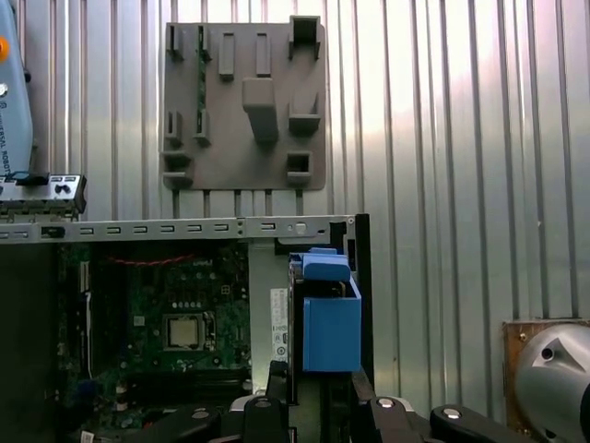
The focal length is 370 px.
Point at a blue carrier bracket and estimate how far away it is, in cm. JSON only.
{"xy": [330, 317], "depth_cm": 12.4}
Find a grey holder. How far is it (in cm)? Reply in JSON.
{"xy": [244, 85], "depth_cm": 32.8}
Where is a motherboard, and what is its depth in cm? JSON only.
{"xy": [154, 313], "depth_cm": 44.5}
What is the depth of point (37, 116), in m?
0.47
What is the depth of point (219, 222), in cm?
29.6
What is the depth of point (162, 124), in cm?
46.9
